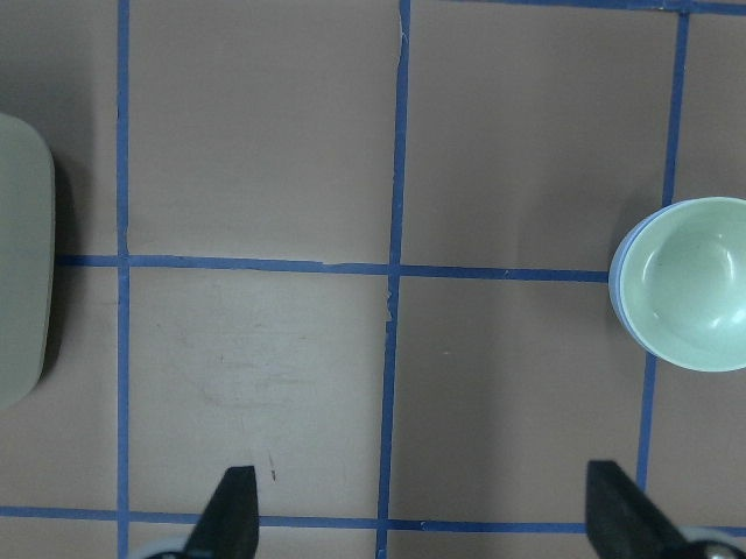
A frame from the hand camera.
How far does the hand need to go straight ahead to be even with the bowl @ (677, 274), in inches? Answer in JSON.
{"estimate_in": 12.9}
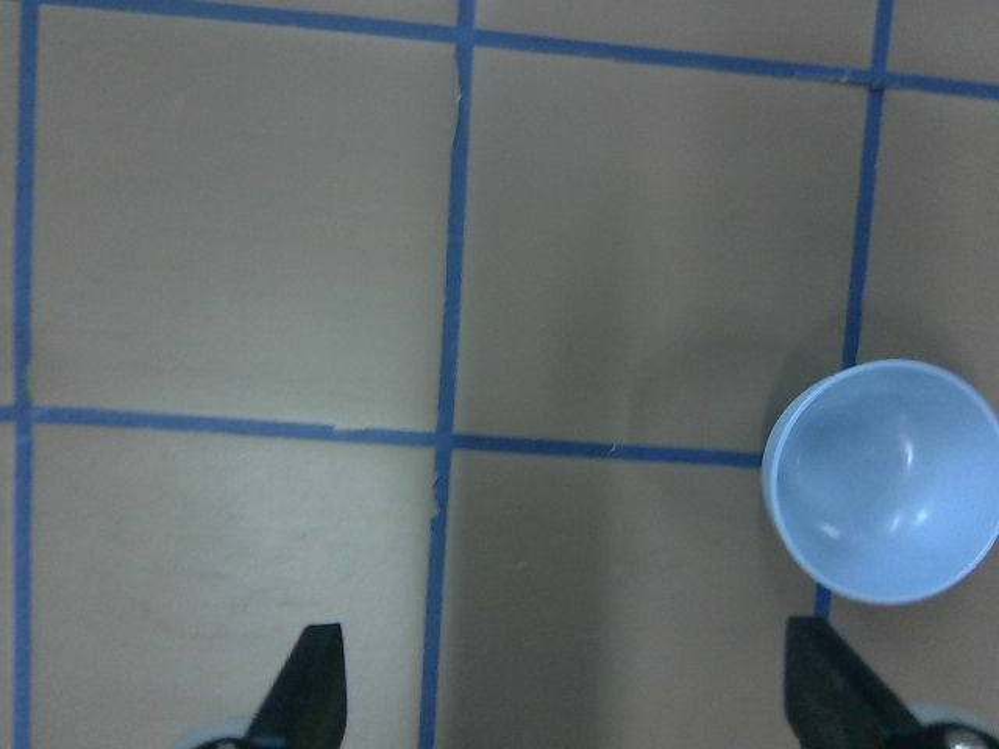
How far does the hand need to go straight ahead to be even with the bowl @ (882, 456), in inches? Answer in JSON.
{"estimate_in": 11.0}
